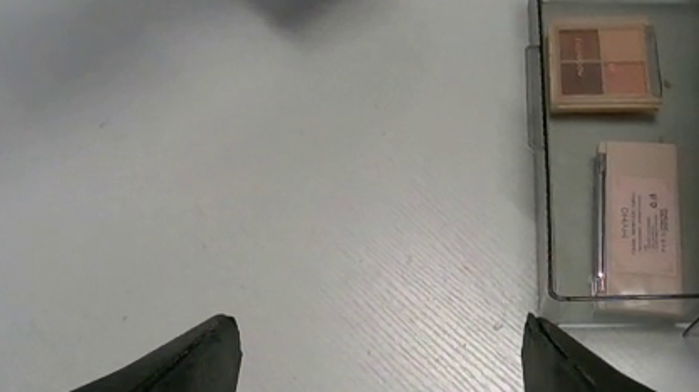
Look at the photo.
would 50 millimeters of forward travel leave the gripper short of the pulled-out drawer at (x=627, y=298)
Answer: Yes.
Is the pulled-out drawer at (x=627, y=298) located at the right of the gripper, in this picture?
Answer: Yes.
